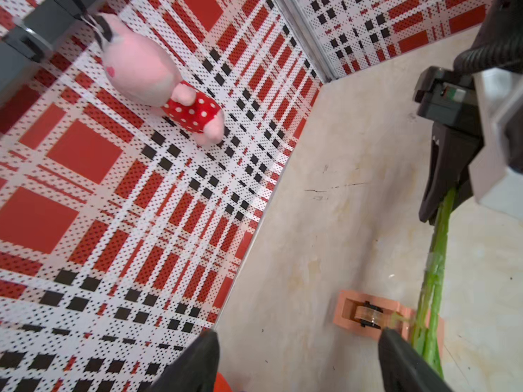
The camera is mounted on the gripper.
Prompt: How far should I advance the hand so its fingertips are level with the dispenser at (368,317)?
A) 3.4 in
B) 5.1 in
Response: B) 5.1 in

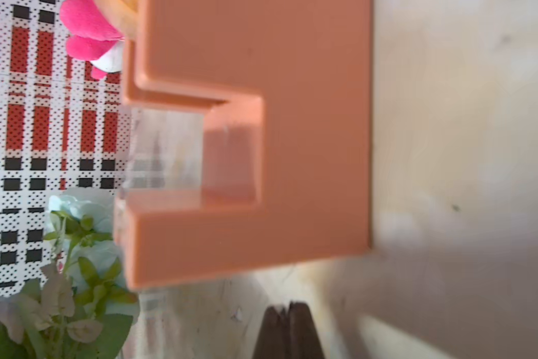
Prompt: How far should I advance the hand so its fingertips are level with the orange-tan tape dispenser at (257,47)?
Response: 0.4 in

